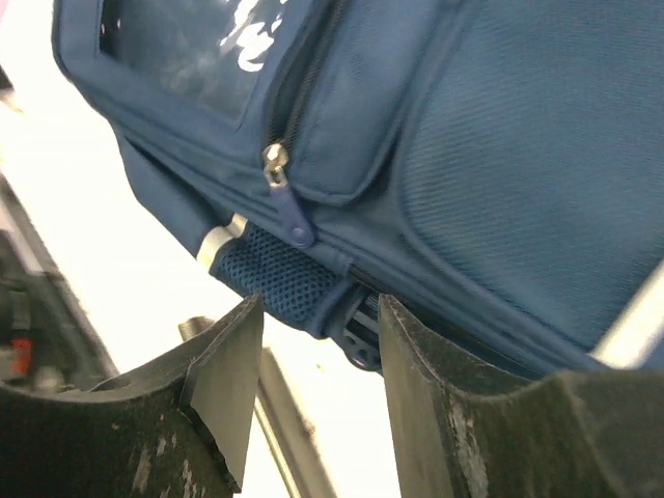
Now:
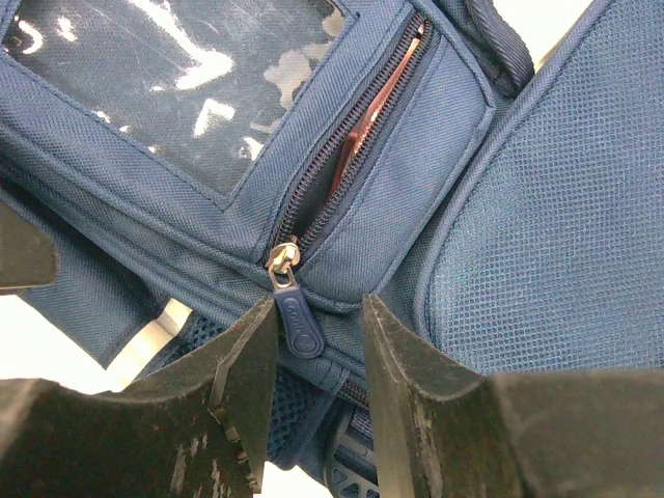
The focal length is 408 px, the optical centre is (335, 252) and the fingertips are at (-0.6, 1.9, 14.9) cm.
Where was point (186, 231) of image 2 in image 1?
[213, 151]
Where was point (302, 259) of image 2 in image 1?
[291, 158]
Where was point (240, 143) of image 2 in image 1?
[239, 77]
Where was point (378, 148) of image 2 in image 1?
[334, 50]
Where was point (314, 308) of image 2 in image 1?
[307, 201]
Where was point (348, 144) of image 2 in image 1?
[313, 53]
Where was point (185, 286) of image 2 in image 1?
[231, 197]
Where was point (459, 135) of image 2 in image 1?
[419, 16]
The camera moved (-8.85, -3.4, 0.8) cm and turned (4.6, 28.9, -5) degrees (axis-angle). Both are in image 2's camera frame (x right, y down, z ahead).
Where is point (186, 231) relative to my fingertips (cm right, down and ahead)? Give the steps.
Match in image 1: (213, 151)
Lens distortion: small
Corrected for the turn = (213, 151) rotated by (-4.6, -28.9, 5) degrees = (-60, 132)
Disparity in x = -60 − 186 = -246 px
Pixels from centre = -60 − 335 = -395 px
Depth = (focal length × move right − pixels from centre × move ahead) ÷ disparity = (408 × (-8.85) − (-395) × 0.8) ÷ (-246) = (-3610.8 − (-316)) ÷ (-246) = -3294.8 ÷ (-246) = 13.4 cm
Right of the camera = (x − centre x) × depth ÷ focal length = (186 − 335) × 13.4 ÷ 408 = -4.9 cm
Down from the camera = (y − centre y) × depth ÷ focal length = (231 − 252) × 13.4 ÷ 408 = -0.7 cm
From the fingertips = (right, down, depth) − fingertips = (-4.9, -0.7, 13.4) − (-0.6, 1.9, 14.9) = (-4.3, -2.6, -1.5) cm
Would closing now pinch that exact spot? no
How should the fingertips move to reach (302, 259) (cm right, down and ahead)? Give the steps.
Match in image 1: (291, 158)
Lens distortion: small
Corrected for the turn = (291, 158) rotated by (-4.6, -28.9, 5) degrees = (62, 163)
Disparity in x = 62 − 302 = -240 px
Pixels from centre = 62 − 335 = -273 px
Depth = (focal length × move right − pixels from centre × move ahead) ÷ disparity = (408 × (-8.85) − (-273) × 0.8) ÷ (-240) = (-3610.8 − (-218.4)) ÷ (-240) = -3392.4 ÷ (-240) = 14.1 cm
Right of the camera = (x − centre x) × depth ÷ focal length = (302 − 335) × 14.1 ÷ 408 = -1.1 cm
Down from the camera = (y − centre y) × depth ÷ focal length = (259 − 252) × 14.1 ÷ 408 = 0.2 cm
From the fingertips = (right, down, depth) − fingertips = (-1.1, 0.2, 14.1) − (-0.6, 1.9, 14.9) = (-0.5, -1.7, -0.8) cm
Would closing now pinch that exact spot? maybe
